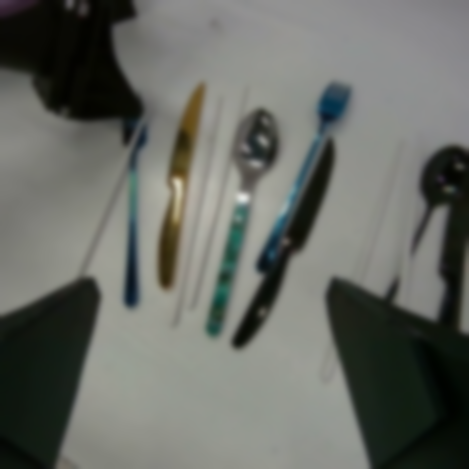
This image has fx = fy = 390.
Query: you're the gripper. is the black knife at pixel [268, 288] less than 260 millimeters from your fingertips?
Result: yes
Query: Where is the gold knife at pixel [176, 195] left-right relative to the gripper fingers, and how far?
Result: left: 33 millimeters
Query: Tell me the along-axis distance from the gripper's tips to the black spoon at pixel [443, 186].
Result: approx. 168 millimeters
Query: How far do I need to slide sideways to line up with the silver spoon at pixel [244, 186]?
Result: right: 31 millimeters
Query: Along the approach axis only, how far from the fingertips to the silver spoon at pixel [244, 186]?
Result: approx. 186 millimeters
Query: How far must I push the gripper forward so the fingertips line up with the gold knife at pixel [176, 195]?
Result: approx. 184 millimeters
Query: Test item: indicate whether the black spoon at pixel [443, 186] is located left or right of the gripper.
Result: right
